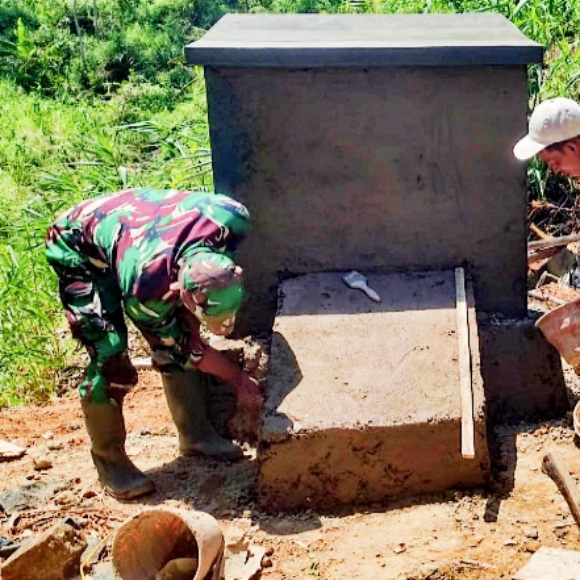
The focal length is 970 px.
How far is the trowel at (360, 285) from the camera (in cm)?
484.2
